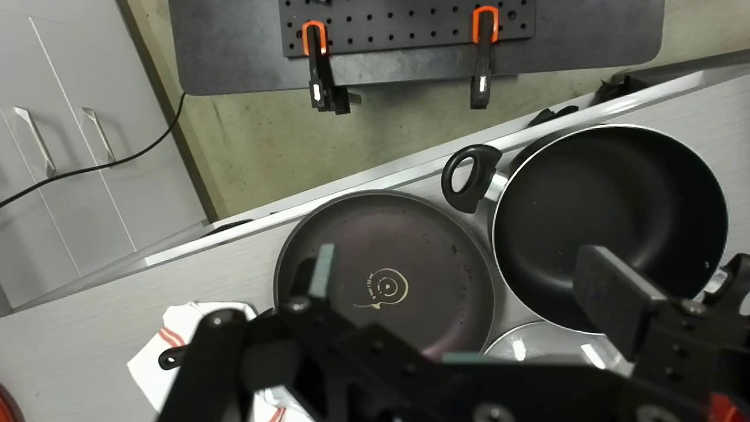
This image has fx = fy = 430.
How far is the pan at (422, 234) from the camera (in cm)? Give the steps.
True span ≈ 29.5 cm
Opposite edges: (289, 234), (495, 298)
Span in pixels = √((495 − 289)² + (298 − 234)²) = 216 px
Distance = focal length × true span ÷ span in pixels = 430 × 29.5 ÷ 216 = 58.7 cm
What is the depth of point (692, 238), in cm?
50.8
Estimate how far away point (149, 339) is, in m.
0.741
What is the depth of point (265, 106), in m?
1.576
